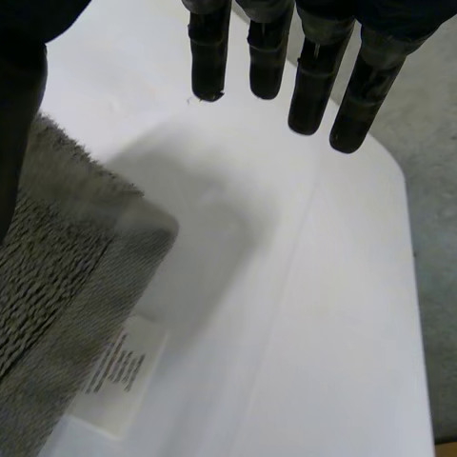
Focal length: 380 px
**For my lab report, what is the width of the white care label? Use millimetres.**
My estimate is 21 millimetres.

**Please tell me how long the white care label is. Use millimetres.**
Roughly 45 millimetres at its longest.

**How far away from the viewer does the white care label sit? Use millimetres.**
Roughly 134 millimetres.

